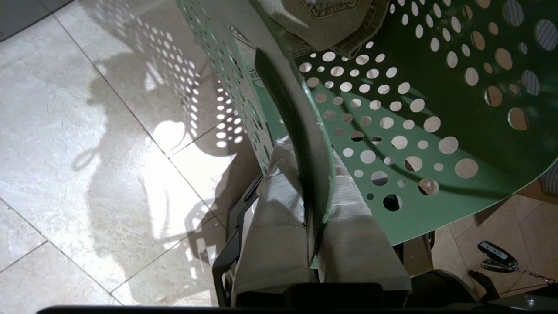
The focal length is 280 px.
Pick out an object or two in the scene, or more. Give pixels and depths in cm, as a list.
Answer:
- floor tiles (87, 131): 67.2 cm

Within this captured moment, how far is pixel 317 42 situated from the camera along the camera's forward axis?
355 millimetres

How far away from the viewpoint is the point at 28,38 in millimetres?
614

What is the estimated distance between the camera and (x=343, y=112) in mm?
331

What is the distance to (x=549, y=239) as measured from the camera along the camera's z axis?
130.1 cm

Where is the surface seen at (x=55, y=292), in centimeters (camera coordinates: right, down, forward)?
(-55.3, 32.9, 70.0)

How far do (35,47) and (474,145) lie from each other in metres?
0.83

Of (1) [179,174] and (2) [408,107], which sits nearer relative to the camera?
(2) [408,107]

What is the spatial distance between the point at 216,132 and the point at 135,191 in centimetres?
25.4

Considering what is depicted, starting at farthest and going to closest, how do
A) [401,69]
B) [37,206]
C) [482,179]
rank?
[37,206] → [401,69] → [482,179]

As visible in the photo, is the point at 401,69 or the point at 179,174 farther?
the point at 179,174

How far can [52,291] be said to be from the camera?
69.8 centimetres

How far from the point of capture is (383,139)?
0.972ft

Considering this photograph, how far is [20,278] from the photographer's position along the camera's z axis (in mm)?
675

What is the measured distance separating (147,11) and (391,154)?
0.67 meters

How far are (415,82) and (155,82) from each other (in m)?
0.61

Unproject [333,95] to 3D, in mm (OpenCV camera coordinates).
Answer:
(68, -81, 351)

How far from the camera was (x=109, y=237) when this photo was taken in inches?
28.27
